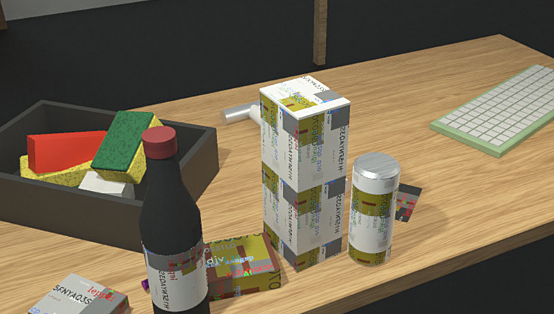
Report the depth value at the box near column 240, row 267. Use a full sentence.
The camera sees the box near column 240, row 267 at a depth of 67.0 centimetres.
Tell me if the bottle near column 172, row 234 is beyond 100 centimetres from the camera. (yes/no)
No.
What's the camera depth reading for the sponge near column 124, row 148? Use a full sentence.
The sponge near column 124, row 148 sits 76.0 centimetres from the camera.
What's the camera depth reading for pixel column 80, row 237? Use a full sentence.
The image puts pixel column 80, row 237 at a depth of 75.8 centimetres.
